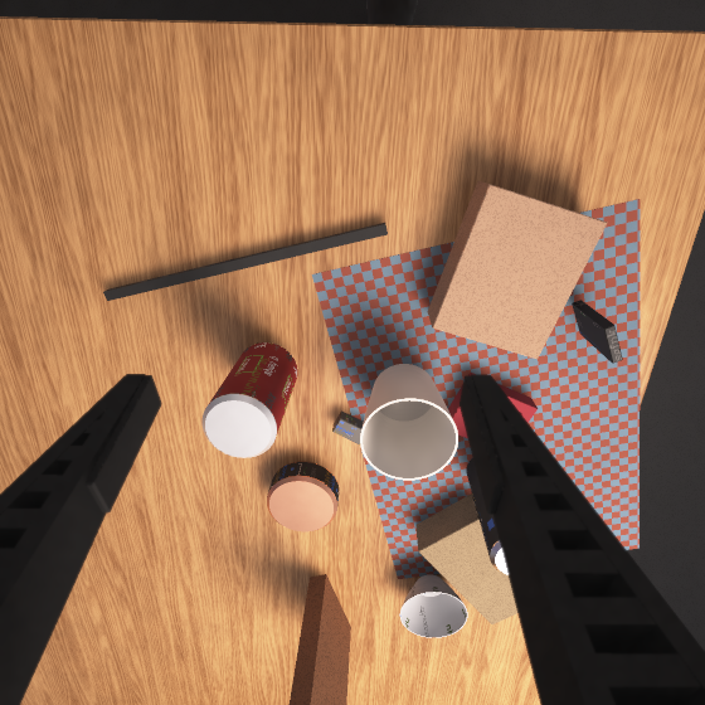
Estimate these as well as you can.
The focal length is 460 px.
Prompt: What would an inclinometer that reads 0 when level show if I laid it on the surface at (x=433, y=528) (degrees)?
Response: 90

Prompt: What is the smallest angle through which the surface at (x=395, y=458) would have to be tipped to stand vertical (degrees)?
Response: 6

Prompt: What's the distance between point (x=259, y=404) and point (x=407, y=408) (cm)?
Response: 19

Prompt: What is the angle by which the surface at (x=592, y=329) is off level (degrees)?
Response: 90

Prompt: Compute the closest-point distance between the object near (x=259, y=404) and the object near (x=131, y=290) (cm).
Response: 8

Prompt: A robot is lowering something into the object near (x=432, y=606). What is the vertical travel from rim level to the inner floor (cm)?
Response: 4

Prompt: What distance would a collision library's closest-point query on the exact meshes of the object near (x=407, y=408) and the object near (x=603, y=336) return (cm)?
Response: 15

